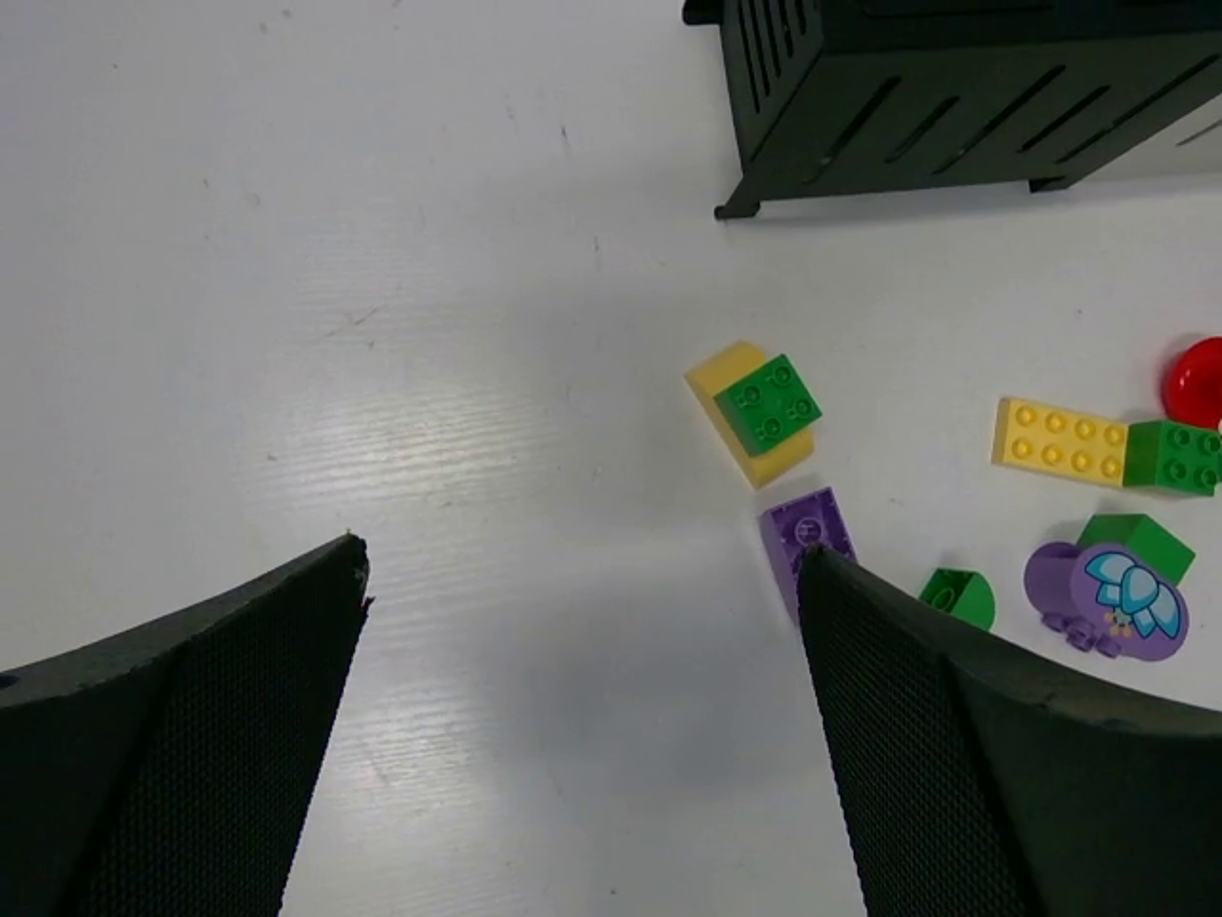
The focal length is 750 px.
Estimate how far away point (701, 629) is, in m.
0.34
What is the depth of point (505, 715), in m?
0.33
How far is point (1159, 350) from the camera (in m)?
0.38
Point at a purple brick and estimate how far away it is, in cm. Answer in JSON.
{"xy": [804, 524], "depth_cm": 32.9}
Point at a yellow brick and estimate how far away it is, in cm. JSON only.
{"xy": [1041, 438], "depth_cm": 36.0}
